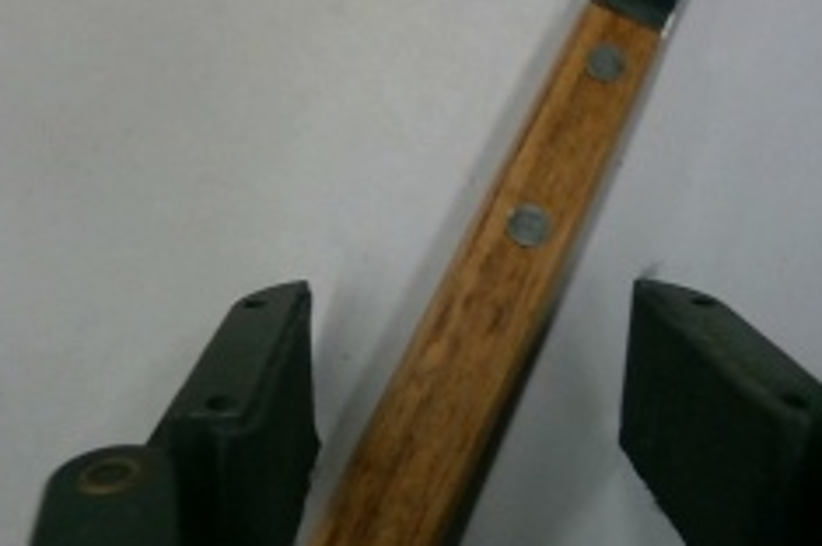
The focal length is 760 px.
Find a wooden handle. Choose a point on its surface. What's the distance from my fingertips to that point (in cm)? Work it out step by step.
Where the fingertips would meet: at (473, 338), depth: about 11.4 cm
Wooden handle: at (417, 456), depth: about 10.3 cm
Forward = object depth - fingertip depth = 10.3 - 11.4 = -1.1 cm
Right of the fingertips: about -0.8 cm
Down from the fingertips: about 1.5 cm
Distance = sqrt(forward^2 + right^2 + down^2) = sqrt((-1.1)^2 + (-0.8)^2 + 1.5^2) = 2.0 cm
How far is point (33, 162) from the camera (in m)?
0.12
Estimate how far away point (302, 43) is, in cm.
12.3
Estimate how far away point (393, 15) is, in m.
0.12
